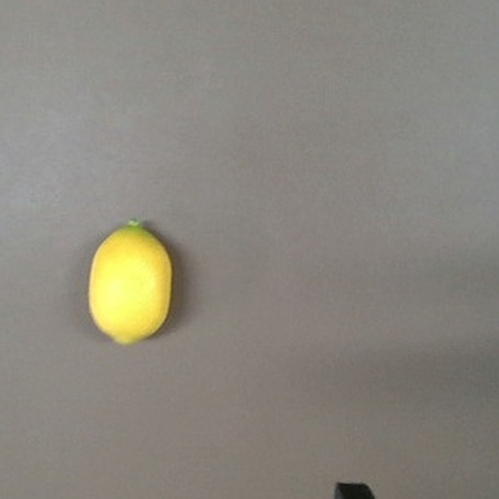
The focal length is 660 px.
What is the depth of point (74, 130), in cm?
53.4
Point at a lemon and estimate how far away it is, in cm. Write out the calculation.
Position in the image: (132, 267)
Opposite edges: (126, 343), (134, 222)
Size in the image = sqrt((134 - 126)**2 + (343 - 222)**2) = 121 px
Real size ~ 9.3 cm
Distance = focal length * real size / size in the image = 660 * 9.3 / 121 = 50.7 cm
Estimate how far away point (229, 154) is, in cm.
52.4
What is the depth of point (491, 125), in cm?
50.3
